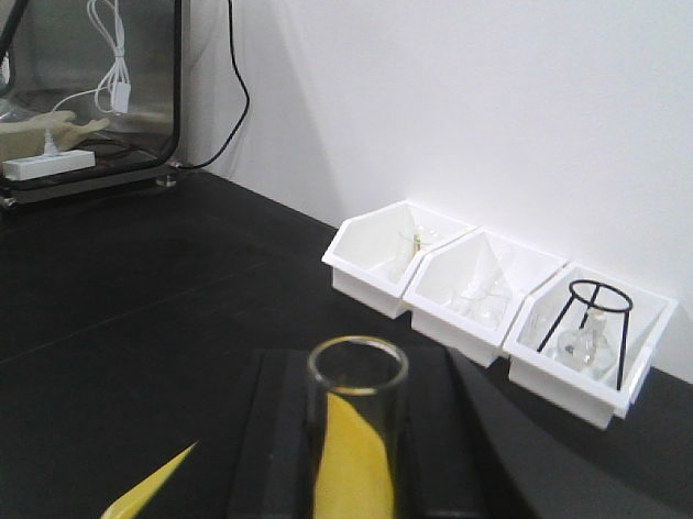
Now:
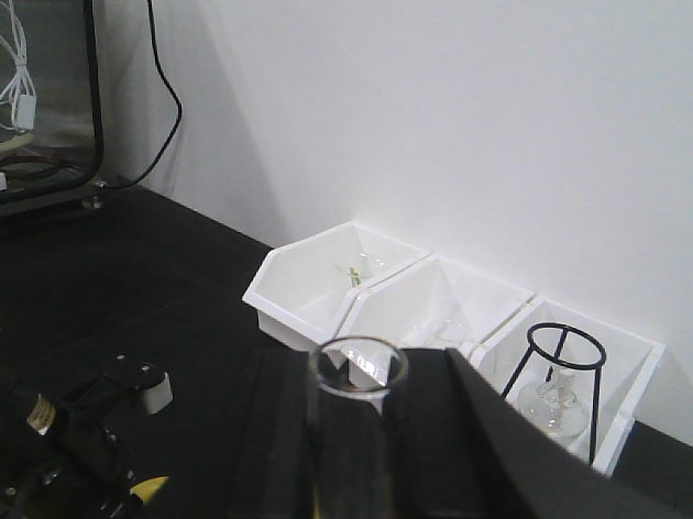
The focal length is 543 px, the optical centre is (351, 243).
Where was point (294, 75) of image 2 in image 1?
[360, 72]
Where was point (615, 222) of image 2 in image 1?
[640, 200]
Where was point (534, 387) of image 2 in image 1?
[570, 333]
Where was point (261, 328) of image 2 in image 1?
[334, 286]
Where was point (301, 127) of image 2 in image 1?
[364, 117]
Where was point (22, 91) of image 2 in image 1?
[119, 79]
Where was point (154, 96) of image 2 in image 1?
[222, 87]
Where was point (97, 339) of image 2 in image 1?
[202, 288]
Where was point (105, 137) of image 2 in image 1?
[181, 123]
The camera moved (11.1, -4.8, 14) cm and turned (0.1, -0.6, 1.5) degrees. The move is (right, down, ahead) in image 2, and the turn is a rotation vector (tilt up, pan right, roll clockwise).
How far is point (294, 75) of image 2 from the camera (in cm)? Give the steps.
In image 1: (360, 72)
Lens distortion: small
Without the rotation = (360, 72) rotated by (-0.1, 0.6, -1.5) degrees = (361, 73)
Shift in x = 361 - 294 = 67 px
Pixels from centre = 361 - 351 = 10 px
Depth = (focal length * move right - pixels from centre * move ahead) / shift = (543 * 11.1 - 10 * 14) / 67 = (6027.3 - 140) / 67 = 5887.3 / 67 = 87.9 cm
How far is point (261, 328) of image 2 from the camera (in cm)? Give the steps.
In image 1: (334, 286)
Lens distortion: small
Without the rotation = (334, 286) rotated by (-0.1, 0.6, -1.5) degrees = (341, 287)
Shift in x = 341 - 261 = 80 px
Pixels from centre = 341 - 351 = -10 px
Depth = (focal length * move right - pixels from centre * move ahead) / shift = (543 * 11.1 - (-10) * 14) / 80 = (6027.3 - (-140)) / 80 = 6167.3 / 80 = 77.1 cm
